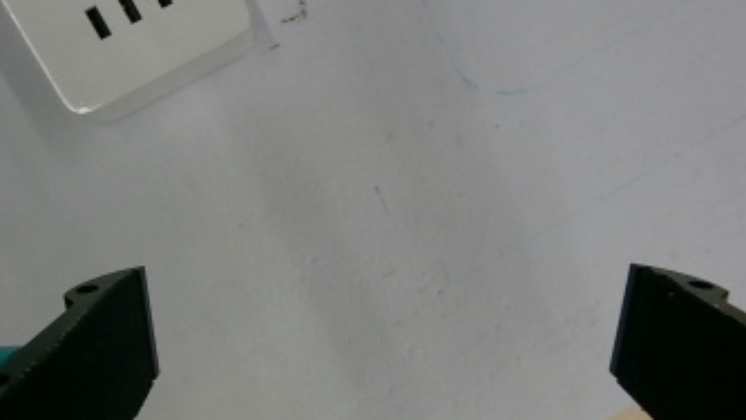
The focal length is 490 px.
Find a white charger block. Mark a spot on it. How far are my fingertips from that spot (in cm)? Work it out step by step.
Where the fingertips would meet: pixel (368, 282), depth ≈ 11.2 cm
White charger block: pixel (123, 41), depth ≈ 19.6 cm
Ahead = object depth - fingertip depth = 19.6 - 11.2 = 8.4 cm
Right of the fingertips ≈ -9.2 cm
Down from the fingertips ≈ -9.3 cm
Distance = √(ahead² + right² + down²) = √(8.4² + (-9.2)² + (-9.3)²) = 15.5 cm
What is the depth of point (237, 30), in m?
0.20
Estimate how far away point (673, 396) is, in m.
0.08
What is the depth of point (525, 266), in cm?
26.1
